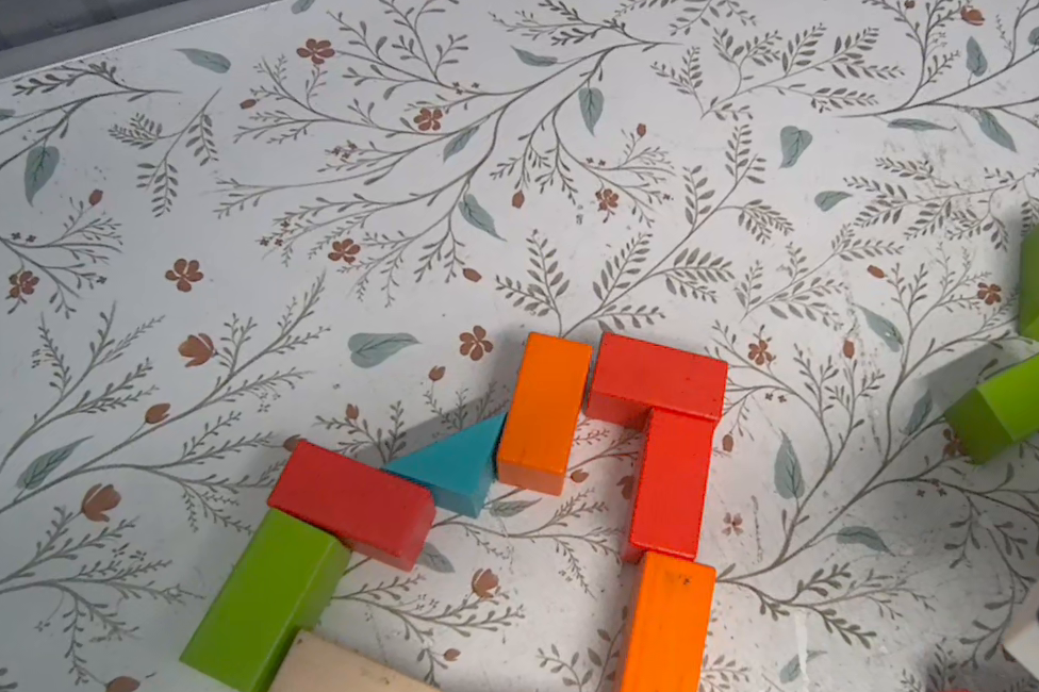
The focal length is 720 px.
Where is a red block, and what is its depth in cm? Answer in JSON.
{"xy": [360, 504], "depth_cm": 28.6}
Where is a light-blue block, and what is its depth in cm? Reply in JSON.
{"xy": [451, 467], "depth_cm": 29.4}
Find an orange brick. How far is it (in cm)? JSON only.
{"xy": [672, 610], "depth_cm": 28.2}
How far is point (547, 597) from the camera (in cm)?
30.8
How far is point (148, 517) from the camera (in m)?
0.30
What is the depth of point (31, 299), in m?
0.33
